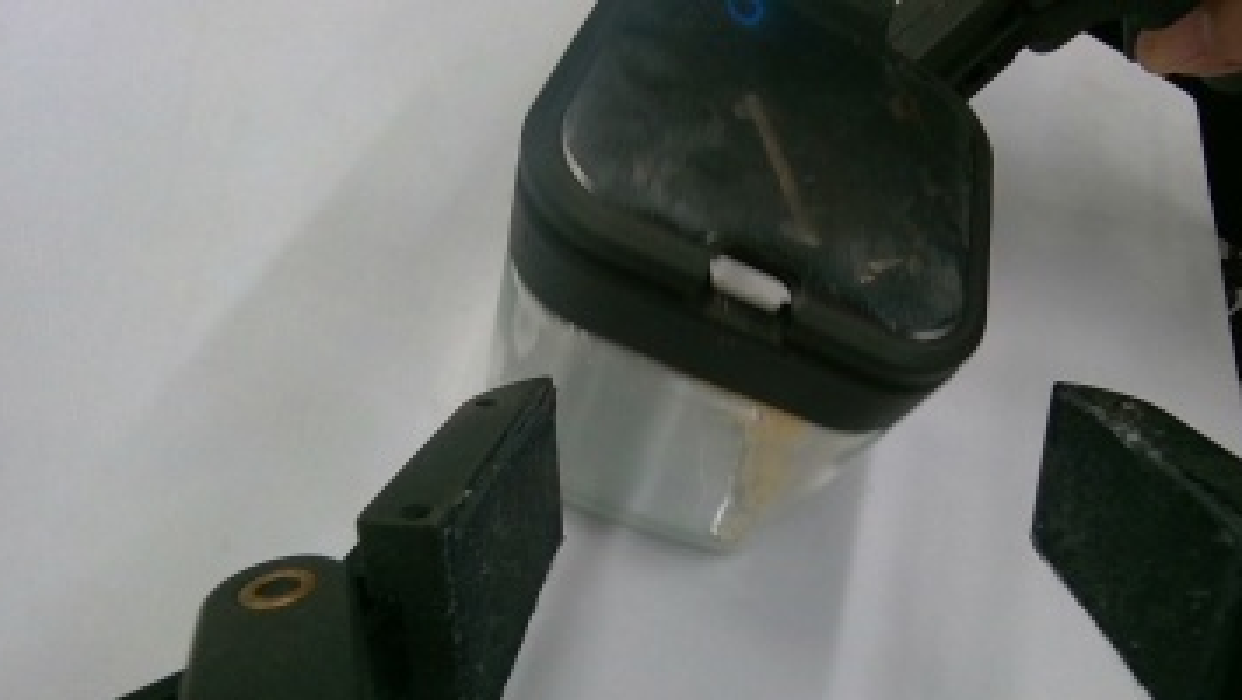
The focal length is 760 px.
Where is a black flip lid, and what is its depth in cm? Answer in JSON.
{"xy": [743, 138], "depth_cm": 11.7}
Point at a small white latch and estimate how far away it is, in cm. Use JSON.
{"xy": [736, 278], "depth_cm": 10.6}
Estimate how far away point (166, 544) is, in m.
0.142
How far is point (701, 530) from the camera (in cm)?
16.6
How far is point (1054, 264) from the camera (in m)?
0.274
